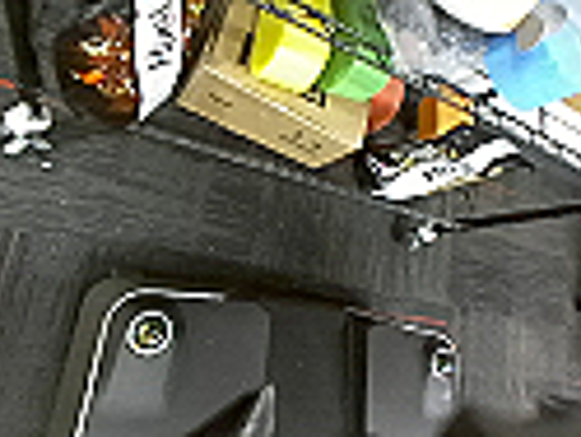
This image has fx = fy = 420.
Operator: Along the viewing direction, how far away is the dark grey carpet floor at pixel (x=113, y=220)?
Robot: About 799 mm.
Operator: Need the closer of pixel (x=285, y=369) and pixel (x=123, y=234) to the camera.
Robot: Pixel (x=285, y=369).
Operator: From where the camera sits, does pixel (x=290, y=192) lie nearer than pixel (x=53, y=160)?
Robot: No.
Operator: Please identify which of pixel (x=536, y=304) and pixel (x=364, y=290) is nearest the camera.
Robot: Pixel (x=364, y=290).
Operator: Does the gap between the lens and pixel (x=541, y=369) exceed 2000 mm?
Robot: No.
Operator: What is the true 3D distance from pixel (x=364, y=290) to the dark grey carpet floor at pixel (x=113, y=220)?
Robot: About 599 mm.
